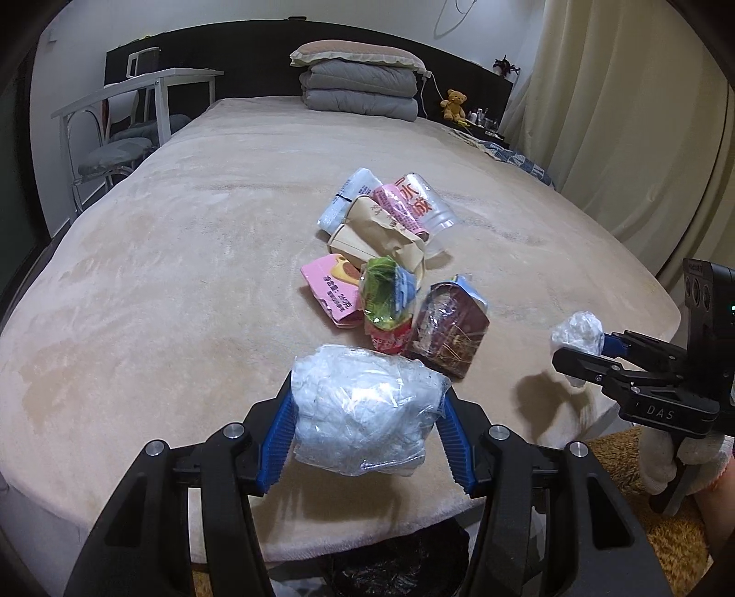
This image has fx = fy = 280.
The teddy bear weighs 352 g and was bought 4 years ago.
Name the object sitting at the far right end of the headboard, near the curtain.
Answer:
It is a brown teddy bear.
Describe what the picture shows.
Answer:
A black gripper with blue pads holds a crumpled clear plastic bundle over a beige bed scattered with empty packaging, while a second hand-held gripper at the right holds a smaller piece of plastic.
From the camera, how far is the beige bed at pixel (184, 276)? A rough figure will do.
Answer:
210 mm
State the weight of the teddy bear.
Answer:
The teddy bear weighs 352 g.
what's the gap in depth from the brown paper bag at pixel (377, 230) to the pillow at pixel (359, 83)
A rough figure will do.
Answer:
858 mm
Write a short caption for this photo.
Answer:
Gripper clearing litter from a bed
